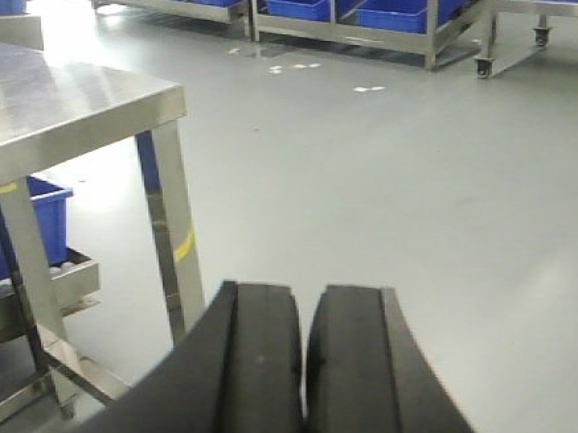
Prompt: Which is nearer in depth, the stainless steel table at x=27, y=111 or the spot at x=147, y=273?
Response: The stainless steel table at x=27, y=111

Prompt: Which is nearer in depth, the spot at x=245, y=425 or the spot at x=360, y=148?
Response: The spot at x=245, y=425

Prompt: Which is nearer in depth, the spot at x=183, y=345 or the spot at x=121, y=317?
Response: The spot at x=183, y=345

